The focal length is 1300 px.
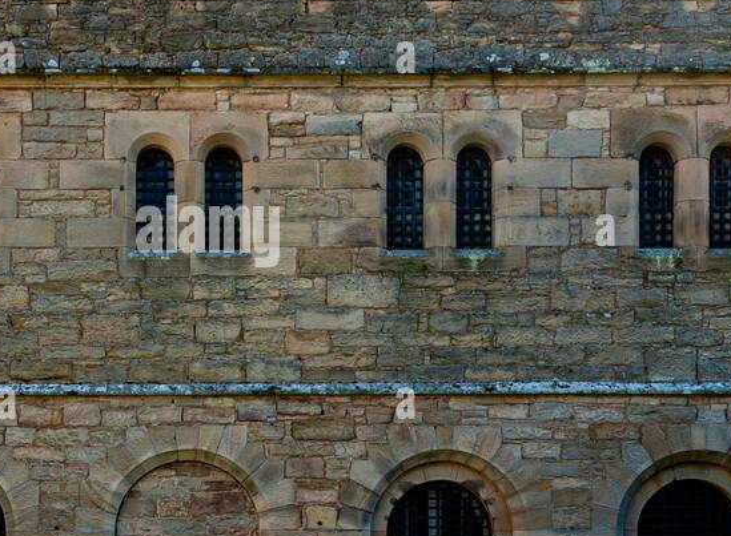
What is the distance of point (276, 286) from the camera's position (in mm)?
15007

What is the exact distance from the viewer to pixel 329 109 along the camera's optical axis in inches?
603

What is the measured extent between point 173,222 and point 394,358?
3003mm

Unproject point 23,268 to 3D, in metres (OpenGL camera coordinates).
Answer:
(-3.92, 0.00, -14.64)

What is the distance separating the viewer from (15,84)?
1485 cm

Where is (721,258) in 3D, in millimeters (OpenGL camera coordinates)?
(4073, 102, -15708)

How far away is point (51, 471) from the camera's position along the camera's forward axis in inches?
567

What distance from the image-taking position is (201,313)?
48.7ft

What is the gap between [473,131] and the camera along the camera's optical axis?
15.5 m

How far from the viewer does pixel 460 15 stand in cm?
1565

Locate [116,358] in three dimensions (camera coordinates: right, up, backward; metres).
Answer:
(-2.84, -1.03, -14.65)

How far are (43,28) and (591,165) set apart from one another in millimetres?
6607

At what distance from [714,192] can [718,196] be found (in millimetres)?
67

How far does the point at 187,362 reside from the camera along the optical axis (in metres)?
14.7

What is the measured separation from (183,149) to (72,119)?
134 centimetres

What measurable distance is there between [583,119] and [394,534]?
17.5 feet

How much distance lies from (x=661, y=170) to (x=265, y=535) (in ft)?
20.9

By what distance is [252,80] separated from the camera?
15.2 meters
